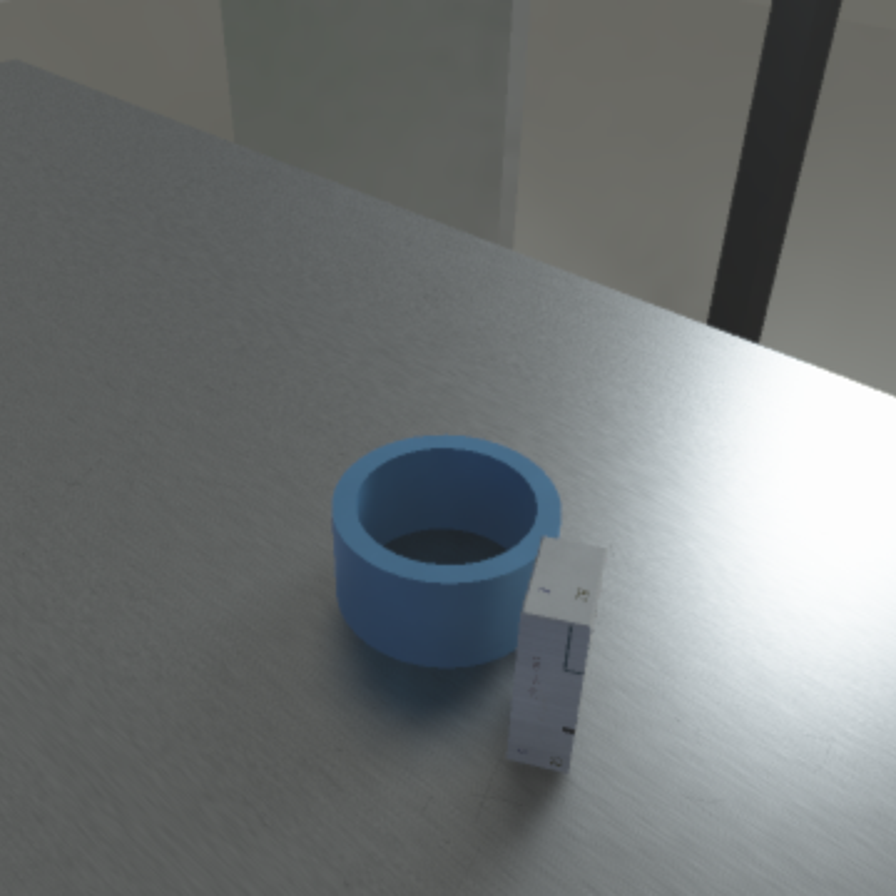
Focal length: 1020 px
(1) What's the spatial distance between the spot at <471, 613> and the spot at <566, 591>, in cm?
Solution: roughly 6.5 cm
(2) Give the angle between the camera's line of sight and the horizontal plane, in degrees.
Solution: roughly 37 deg
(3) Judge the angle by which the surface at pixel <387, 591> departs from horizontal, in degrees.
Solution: roughly 90 deg
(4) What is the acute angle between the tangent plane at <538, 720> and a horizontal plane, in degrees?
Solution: roughly 90 deg
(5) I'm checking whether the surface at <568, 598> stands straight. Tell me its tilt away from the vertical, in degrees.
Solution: roughly 90 deg
